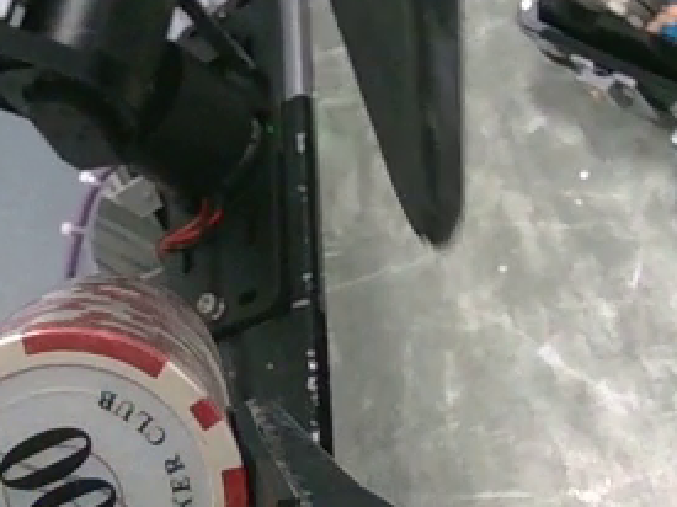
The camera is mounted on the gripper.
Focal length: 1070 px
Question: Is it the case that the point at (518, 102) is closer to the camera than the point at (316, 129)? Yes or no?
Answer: yes

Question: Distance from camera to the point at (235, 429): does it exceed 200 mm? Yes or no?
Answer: no

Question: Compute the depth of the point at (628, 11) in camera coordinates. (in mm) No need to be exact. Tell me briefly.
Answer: The camera is 383 mm from the point at (628, 11).

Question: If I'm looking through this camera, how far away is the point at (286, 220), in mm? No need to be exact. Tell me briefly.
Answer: Somewhere near 495 mm.

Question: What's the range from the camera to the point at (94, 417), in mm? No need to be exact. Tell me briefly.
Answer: 114 mm from the camera.

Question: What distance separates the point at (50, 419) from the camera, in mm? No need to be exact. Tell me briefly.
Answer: About 113 mm from the camera.

